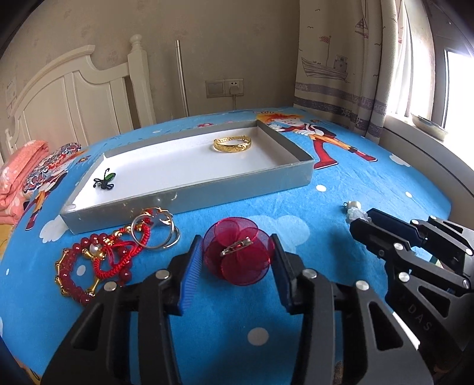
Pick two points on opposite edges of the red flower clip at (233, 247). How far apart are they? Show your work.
Actual span: about 4.6 cm
Edge pixels: (205, 233), (269, 266)
Span in the image = sqrt((269 - 205)^2 + (266 - 233)^2) = 72 px
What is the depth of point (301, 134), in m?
0.344
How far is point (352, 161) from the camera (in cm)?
25.0
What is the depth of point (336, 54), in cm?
41.3
